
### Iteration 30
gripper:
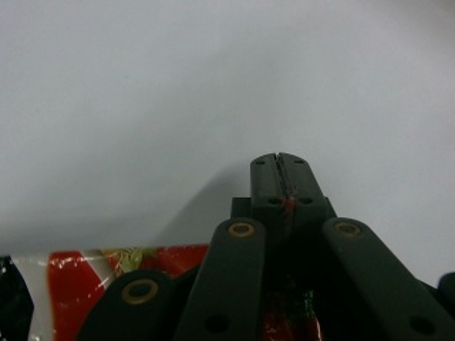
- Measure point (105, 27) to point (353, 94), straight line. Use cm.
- As the crow flies, point (105, 27) to point (353, 94) is 11.9 centimetres.

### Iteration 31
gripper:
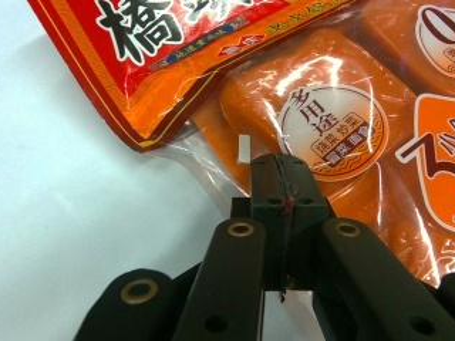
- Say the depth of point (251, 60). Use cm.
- Point (251, 60) appears at a camera distance of 11.0 centimetres.
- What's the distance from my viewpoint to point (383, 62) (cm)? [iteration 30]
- The depth at point (383, 62) is 13.9 centimetres.
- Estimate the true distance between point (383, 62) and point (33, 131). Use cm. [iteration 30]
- Measured point to point, point (383, 62) and point (33, 131) are 15.8 centimetres apart.

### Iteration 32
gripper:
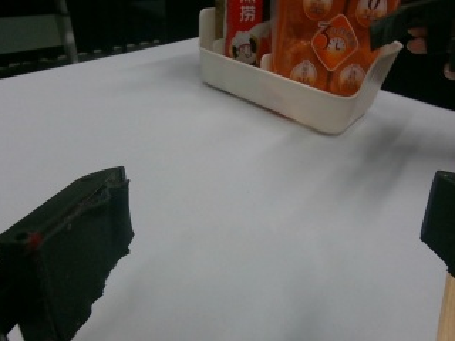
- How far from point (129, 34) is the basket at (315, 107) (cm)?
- The straight-line distance between the basket at (315, 107) and point (129, 34) is 246.5 centimetres.
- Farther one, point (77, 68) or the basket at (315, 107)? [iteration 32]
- Between the basket at (315, 107) and point (77, 68), the one that lies farther from the camera is point (77, 68).
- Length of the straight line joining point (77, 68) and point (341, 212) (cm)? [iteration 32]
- The actual distance between point (77, 68) and point (341, 212) is close to 40.0 centimetres.
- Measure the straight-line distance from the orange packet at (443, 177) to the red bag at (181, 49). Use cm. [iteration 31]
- The straight-line distance between the orange packet at (443, 177) and the red bag at (181, 49) is 10.1 centimetres.
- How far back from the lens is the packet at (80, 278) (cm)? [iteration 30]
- Relative to the camera, the packet at (80, 278) sits at a depth of 9.2 centimetres.
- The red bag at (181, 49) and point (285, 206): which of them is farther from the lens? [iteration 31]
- Comparing how far the red bag at (181, 49) and point (285, 206) are from the camera, the farther is the red bag at (181, 49).
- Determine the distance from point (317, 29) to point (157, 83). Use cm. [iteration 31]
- Taking depth into account, point (317, 29) and point (157, 83) are 6.4 centimetres apart.
